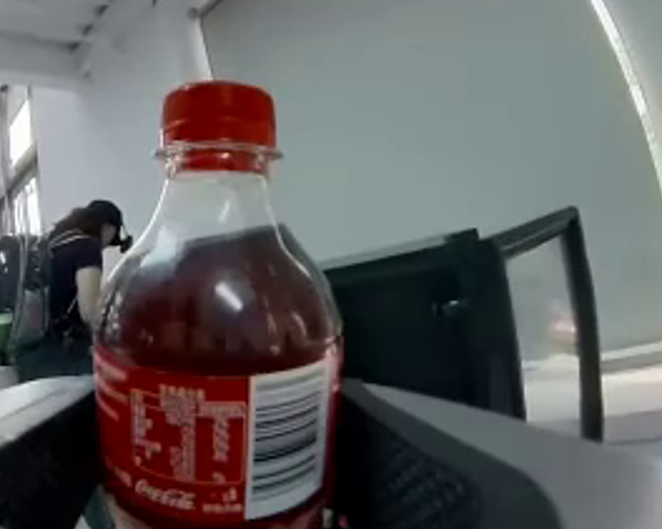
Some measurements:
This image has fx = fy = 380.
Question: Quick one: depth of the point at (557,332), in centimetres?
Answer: Approximately 74.8 centimetres.

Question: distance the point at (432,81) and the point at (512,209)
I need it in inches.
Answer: Approximately 22.0 inches.

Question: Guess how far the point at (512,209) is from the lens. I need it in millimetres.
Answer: Approximately 1358 millimetres.

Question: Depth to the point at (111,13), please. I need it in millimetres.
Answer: Approximately 1851 millimetres.

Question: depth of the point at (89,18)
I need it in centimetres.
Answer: Approximately 190.2 centimetres.

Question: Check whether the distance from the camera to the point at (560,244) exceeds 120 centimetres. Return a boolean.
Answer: False

